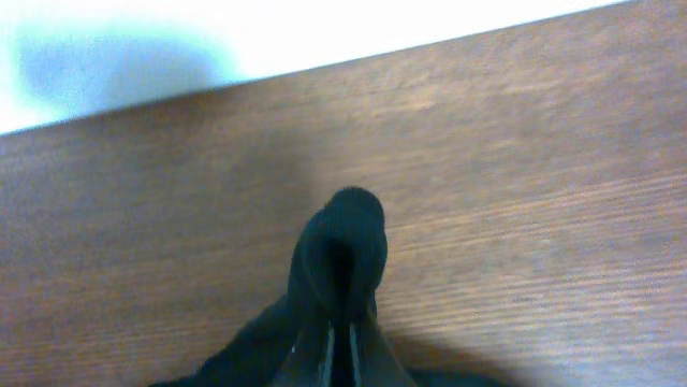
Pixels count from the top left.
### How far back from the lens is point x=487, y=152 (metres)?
0.150

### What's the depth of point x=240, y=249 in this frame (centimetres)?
15.9

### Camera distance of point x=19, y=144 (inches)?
7.8

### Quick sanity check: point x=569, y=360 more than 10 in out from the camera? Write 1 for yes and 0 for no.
0

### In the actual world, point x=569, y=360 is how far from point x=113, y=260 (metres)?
0.202

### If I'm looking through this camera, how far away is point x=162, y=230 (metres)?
0.168

